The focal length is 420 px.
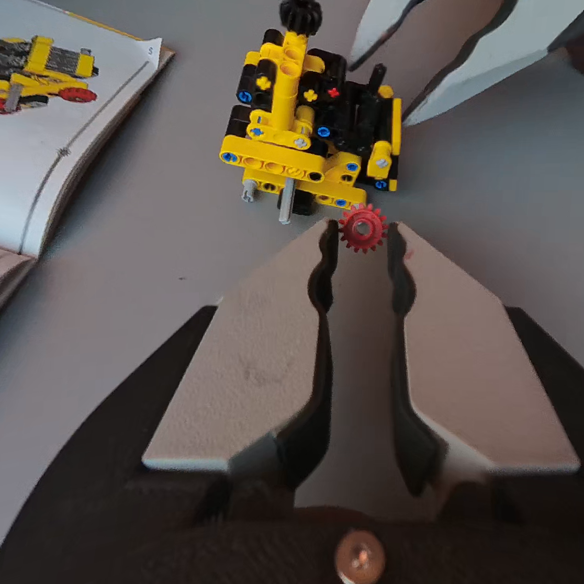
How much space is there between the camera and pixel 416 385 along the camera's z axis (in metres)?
0.07

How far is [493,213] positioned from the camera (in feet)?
0.67

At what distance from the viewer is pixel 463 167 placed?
0.21 m

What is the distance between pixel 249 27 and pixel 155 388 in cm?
21.4

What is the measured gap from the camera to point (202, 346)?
90 millimetres

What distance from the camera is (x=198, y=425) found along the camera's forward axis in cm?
7.5

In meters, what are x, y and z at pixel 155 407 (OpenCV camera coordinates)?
(-0.022, 0.019, 0.079)

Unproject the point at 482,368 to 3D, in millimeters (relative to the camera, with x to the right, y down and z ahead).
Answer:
(36, 14, 76)

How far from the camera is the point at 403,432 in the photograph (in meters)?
0.07

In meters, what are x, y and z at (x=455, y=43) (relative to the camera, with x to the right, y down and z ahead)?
(0.107, -0.163, 0.251)

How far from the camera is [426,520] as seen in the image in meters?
0.15

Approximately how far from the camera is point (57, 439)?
0.477 feet

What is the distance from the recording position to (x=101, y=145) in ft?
0.59
